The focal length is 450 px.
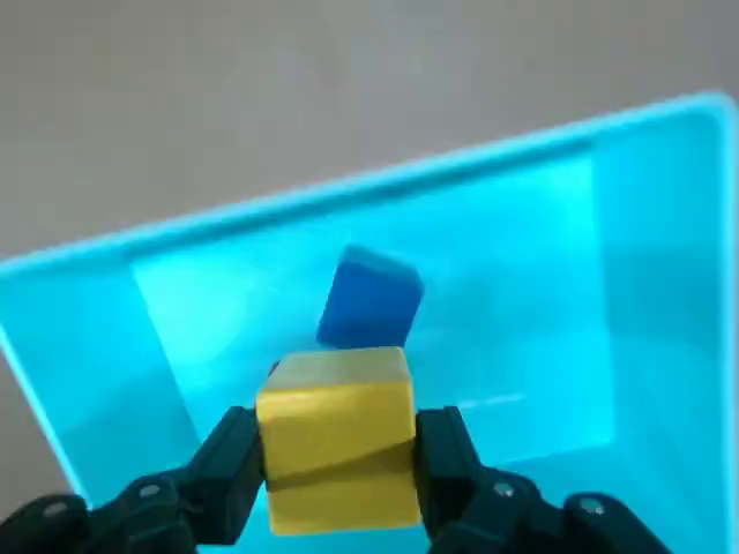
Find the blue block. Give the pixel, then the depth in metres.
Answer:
[370, 296], 0.243 metres

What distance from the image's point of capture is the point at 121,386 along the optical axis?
0.849 ft

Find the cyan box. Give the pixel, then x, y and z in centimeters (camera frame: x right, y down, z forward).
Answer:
[648, 264], at (15.0, -0.9, 24.1)

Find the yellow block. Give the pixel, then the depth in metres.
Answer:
(338,450), 0.126 metres

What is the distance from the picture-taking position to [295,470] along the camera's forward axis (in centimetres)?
12.7

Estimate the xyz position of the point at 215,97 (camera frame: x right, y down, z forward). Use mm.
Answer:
(-92, -108, 260)

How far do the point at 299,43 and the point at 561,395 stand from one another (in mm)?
285

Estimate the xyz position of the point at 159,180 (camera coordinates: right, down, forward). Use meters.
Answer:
(-0.131, -0.062, 0.273)

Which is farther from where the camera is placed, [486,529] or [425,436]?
[425,436]

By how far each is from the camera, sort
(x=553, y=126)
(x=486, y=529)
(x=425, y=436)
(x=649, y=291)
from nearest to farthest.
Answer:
(x=486, y=529) < (x=425, y=436) < (x=649, y=291) < (x=553, y=126)

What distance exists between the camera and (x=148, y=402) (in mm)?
278

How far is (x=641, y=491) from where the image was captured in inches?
11.12

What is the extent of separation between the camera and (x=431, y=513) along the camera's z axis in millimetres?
108

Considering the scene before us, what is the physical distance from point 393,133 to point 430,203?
48 mm

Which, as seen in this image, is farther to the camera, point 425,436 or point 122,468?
point 122,468

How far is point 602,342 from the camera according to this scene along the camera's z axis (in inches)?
11.94

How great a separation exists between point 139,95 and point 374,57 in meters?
0.14

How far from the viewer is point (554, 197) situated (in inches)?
10.88

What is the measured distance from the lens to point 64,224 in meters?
0.28

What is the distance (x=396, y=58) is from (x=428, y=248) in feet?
0.37
